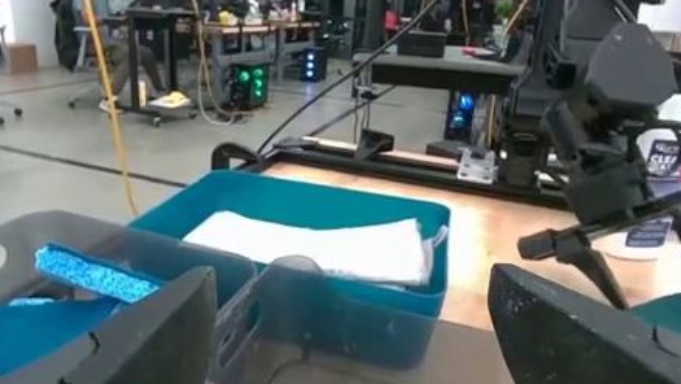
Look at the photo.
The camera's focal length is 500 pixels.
* **3D distance between the point at <92, 251> and the point at <469, 318> (millimetres):** 315
* **3D distance between the point at <508, 118> and the point at <345, 44> (millimetres):** 5007
* **3D distance between the point at <308, 281> and the point at <259, 84> (millimetres):** 4667
* **the point at <469, 318> z distance from camera (millimetres):** 439
* **distance camera to the point at <259, 84> (millimetres):** 4811
* **depth of the point at <308, 281> (millimetres):** 341
